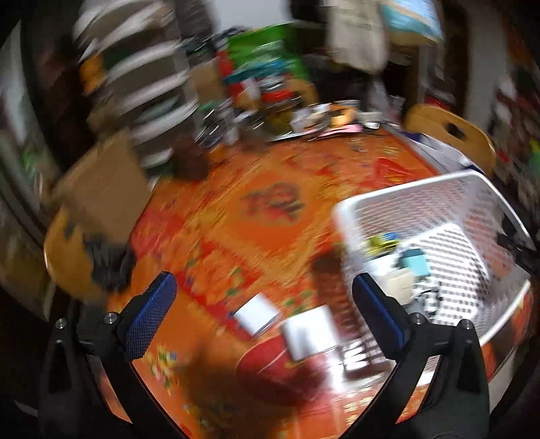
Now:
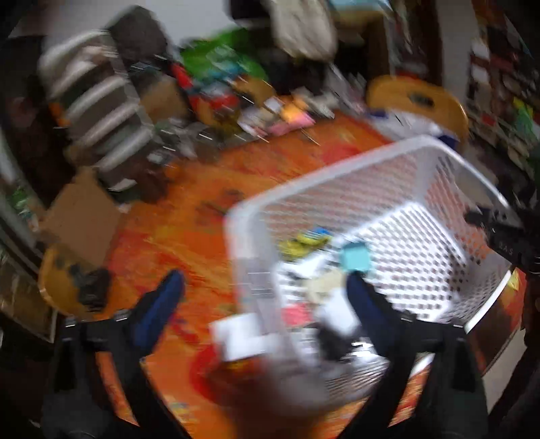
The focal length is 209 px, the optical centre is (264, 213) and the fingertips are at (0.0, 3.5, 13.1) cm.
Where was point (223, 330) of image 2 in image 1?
[299, 328]
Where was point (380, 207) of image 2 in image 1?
[431, 223]
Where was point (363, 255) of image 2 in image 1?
[423, 261]
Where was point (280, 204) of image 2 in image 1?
[368, 207]
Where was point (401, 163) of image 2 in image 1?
[454, 188]
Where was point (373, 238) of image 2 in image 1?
[425, 248]
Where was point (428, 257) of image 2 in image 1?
[463, 270]
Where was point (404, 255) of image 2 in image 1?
[446, 265]
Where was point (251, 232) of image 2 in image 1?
[352, 229]
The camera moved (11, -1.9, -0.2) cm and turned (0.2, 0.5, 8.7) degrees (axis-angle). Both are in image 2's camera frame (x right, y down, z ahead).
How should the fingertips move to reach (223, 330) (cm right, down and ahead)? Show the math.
Same point in image 1: (299, 328)
Lens distortion: too large to triangulate
Estimated depth ~ 23.9 cm
Right of the camera ~ -5.4 cm
Down from the camera ~ 15.3 cm
From the fingertips = (right, down, depth) - fingertips = (-5.4, 15.3, 23.9) - (0.0, 3.5, 13.1) = (-5.4, 11.8, 10.8) cm
Between the fingers? no
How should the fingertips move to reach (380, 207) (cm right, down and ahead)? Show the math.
Same point in image 1: (431, 223)
Lens distortion: too large to triangulate
Estimated depth ~ 28.8 cm
Right of the camera ~ 18.0 cm
Down from the camera ~ -0.9 cm
From the fingertips = (right, down, depth) - fingertips = (18.0, -0.9, 28.8) - (0.0, 3.5, 13.1) = (18.0, -4.4, 15.7) cm
Between the fingers? no
